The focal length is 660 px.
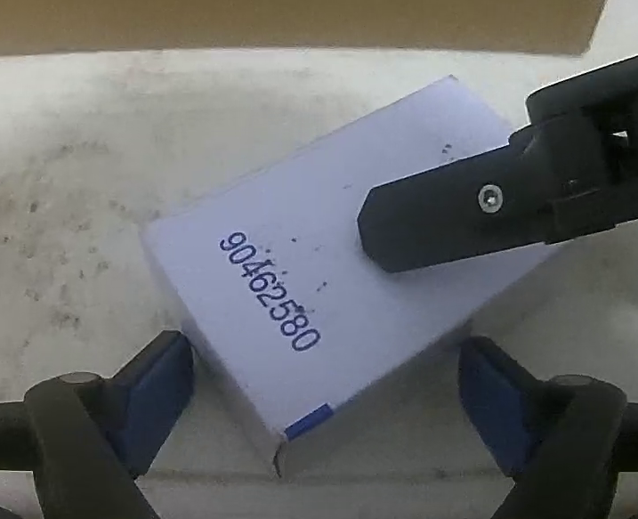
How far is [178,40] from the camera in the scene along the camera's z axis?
0.709 ft

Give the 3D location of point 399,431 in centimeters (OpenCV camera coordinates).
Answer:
(1.8, 4.0, 15.1)

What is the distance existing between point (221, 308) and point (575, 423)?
69mm

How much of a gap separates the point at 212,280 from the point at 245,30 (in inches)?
4.47

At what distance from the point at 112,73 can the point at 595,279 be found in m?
0.168

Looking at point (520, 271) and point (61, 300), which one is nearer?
point (520, 271)

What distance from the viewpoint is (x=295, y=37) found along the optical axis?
21.3 cm

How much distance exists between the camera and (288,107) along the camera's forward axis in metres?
0.204

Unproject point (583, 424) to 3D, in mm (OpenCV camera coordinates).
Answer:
(37, 24, 87)

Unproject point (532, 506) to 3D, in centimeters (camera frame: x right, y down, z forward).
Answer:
(2.4, 2.9, 7.0)

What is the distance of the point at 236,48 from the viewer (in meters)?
0.219

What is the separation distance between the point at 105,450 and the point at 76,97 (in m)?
0.156

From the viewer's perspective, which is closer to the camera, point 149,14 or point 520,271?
point 520,271

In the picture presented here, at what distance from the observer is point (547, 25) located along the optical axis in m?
0.207

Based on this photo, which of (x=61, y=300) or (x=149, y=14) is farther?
(x=149, y=14)

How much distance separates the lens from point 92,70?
214 millimetres

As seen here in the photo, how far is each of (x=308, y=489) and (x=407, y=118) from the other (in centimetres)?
8.8

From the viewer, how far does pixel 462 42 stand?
0.213 m

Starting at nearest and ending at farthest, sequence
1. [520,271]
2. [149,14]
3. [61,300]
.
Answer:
[520,271]
[61,300]
[149,14]

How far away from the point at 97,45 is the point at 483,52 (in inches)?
5.34

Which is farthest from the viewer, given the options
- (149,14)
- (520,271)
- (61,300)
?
(149,14)

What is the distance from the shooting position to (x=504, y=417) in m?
0.112

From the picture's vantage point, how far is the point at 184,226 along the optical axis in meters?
0.137
